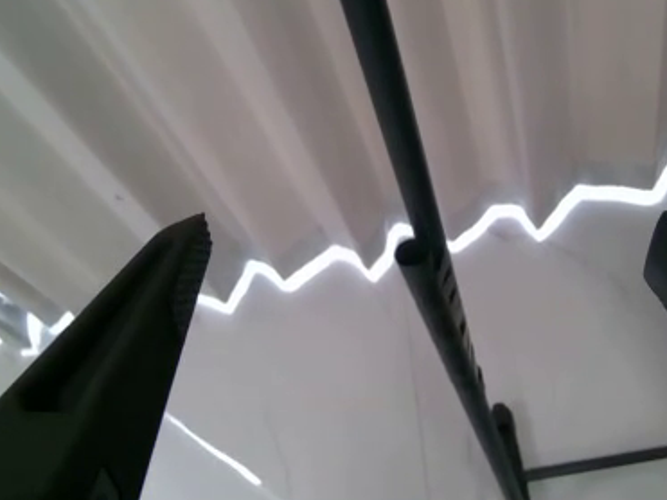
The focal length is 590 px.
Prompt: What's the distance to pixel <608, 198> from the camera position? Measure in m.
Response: About 1.23 meters

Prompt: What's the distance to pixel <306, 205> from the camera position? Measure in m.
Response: About 1.24 meters

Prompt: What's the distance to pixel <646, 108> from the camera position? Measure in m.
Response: About 1.07 meters

